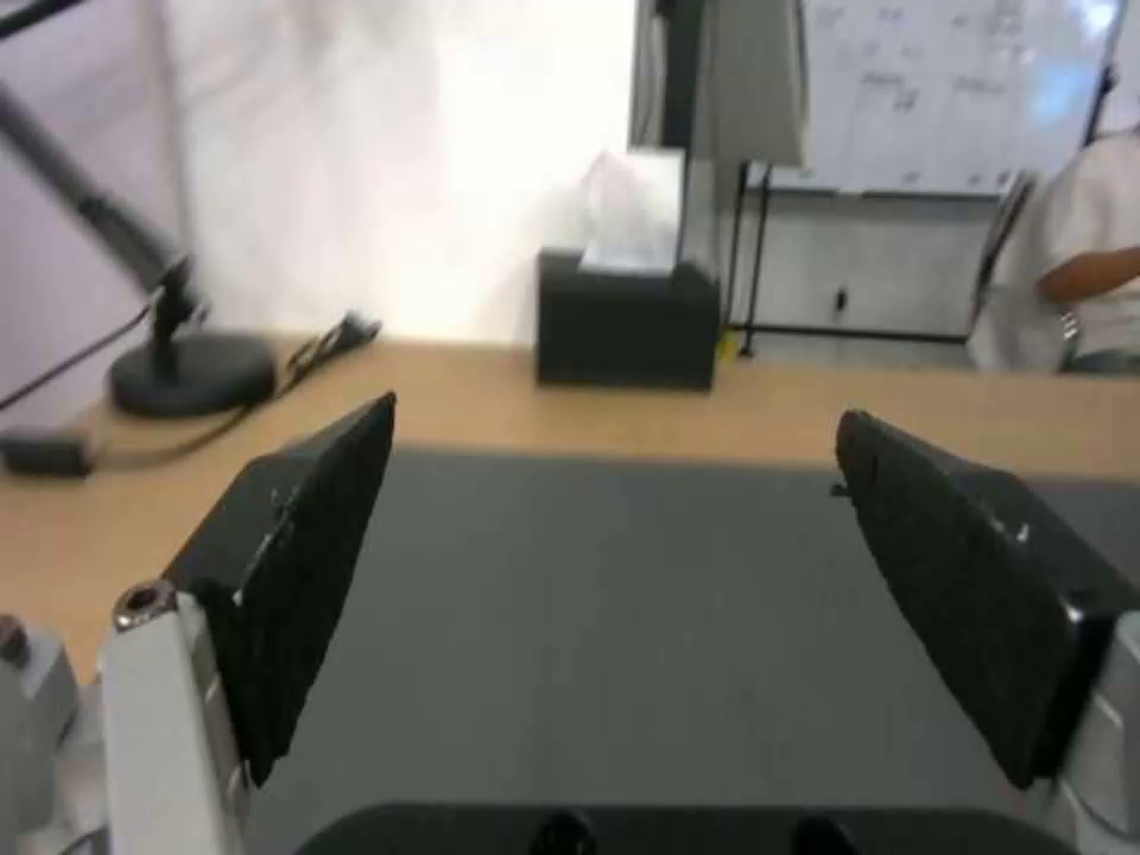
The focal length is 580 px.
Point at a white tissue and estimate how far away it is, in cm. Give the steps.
Pixel: (635, 185)
Edge pixels: (587, 209), (681, 214)
Span in pixels = √((681 - 587)² + (214 - 209)²) = 94 px
Actual span ≈ 10.4 cm
Depth = focal length · actual span / span in pixels = 580 · 10.4 / 94 = 64.2 cm
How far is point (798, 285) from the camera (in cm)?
304.1
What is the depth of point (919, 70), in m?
2.622
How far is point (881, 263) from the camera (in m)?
3.033
